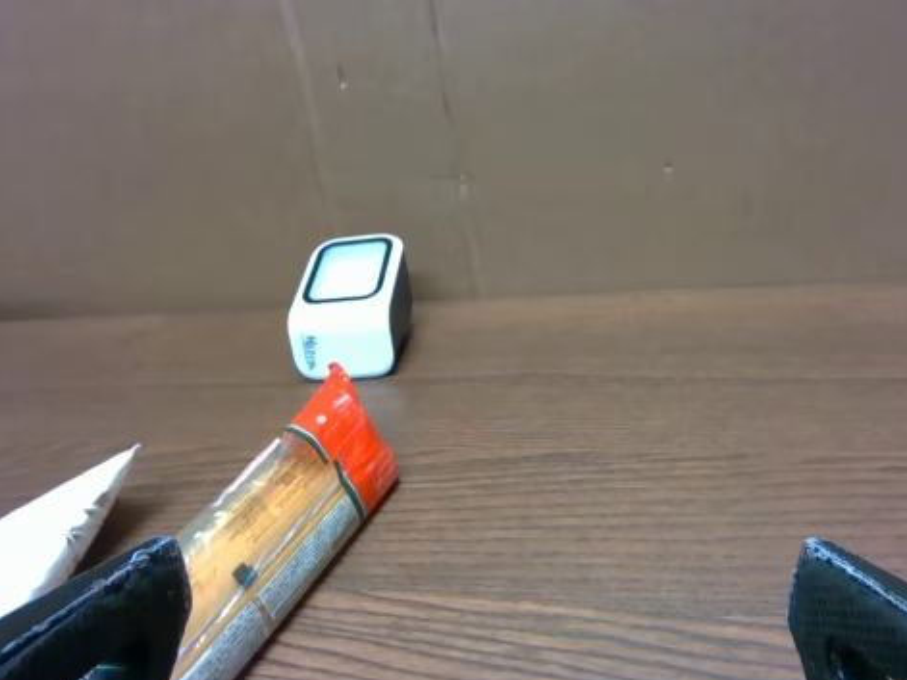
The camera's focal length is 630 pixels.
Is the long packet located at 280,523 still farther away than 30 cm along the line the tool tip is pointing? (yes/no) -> no
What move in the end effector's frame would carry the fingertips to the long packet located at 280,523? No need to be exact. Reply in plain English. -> It's 10 cm to the left, 14 cm down and 17 cm forward.
